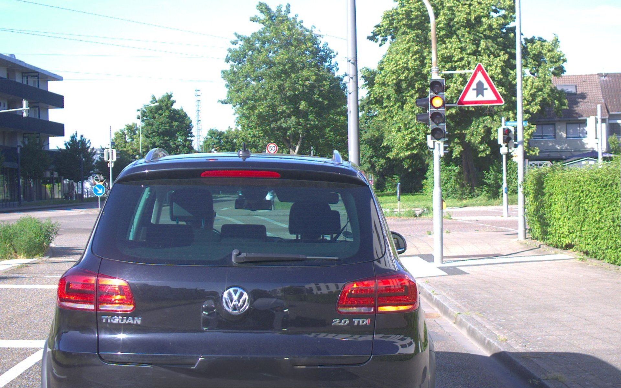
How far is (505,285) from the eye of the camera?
15009 millimetres

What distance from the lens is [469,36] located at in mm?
51532

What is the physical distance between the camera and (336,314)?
4.69 meters

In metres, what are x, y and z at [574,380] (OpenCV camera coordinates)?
(1.93, 1.37, 8.02)

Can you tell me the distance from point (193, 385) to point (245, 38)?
64603 mm

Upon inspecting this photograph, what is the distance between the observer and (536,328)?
10882 millimetres

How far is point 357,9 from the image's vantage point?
51.6 meters

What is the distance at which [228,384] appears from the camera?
176 inches

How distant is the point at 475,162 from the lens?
170 feet

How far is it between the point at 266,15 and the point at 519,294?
57.5 meters

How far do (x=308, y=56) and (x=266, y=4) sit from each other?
510cm

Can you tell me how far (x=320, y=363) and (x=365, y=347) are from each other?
0.20 metres

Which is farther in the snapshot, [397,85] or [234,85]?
[234,85]

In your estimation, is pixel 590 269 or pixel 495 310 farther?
pixel 590 269

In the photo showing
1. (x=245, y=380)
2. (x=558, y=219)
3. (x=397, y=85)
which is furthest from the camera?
(x=397, y=85)

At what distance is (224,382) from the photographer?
4778 mm

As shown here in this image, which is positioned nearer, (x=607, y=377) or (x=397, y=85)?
(x=607, y=377)

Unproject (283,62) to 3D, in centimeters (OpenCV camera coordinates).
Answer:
(-154, -772, 6724)

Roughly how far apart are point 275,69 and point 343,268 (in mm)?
63188

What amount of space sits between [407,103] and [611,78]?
3038 centimetres

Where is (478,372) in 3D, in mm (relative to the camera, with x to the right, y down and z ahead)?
(1386, 1478, 9027)

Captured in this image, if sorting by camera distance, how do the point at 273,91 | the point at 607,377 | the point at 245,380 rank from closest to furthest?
the point at 245,380, the point at 607,377, the point at 273,91

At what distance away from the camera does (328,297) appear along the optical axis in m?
4.67
